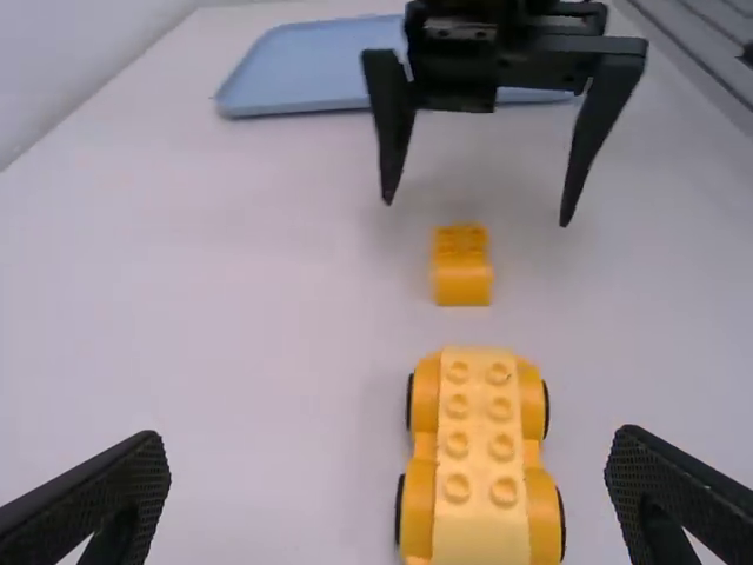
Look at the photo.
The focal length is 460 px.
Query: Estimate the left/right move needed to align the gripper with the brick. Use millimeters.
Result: right: 42 mm
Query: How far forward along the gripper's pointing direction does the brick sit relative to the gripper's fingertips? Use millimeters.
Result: roughly 164 mm
